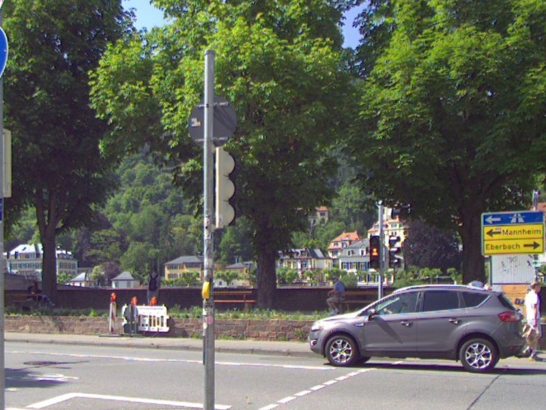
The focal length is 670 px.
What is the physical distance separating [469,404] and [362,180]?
1688 cm

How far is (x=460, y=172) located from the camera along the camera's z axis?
25.8 metres

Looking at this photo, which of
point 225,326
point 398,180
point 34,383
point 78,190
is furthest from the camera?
point 78,190

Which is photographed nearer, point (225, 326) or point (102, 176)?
point (225, 326)

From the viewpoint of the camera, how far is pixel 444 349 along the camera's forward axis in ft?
45.6

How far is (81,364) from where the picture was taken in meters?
12.8

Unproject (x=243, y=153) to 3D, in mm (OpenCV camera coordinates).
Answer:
(-1015, -1594, 22154)

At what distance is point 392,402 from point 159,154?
19.9 meters

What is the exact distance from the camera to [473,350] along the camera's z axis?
45.1 feet

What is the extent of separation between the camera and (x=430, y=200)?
79.1 ft

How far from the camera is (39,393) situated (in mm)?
9388

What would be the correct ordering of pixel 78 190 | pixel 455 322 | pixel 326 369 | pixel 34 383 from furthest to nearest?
pixel 78 190 > pixel 455 322 > pixel 326 369 > pixel 34 383

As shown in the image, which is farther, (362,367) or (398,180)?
(398,180)

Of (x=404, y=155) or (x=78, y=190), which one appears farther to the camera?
(x=78, y=190)

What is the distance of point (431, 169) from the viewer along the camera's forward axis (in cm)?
2740

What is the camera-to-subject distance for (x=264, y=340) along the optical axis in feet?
63.4

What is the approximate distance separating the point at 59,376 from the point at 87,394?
7.37 ft

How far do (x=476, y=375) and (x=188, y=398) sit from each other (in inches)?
216

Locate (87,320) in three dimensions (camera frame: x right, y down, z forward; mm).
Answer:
(-6826, 4028, 23771)

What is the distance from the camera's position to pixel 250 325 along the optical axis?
21.5m

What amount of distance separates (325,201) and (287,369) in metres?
17.3

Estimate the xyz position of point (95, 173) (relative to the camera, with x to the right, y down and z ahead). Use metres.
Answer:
(-9.15, -1.58, 34.07)

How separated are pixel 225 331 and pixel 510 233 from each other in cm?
881
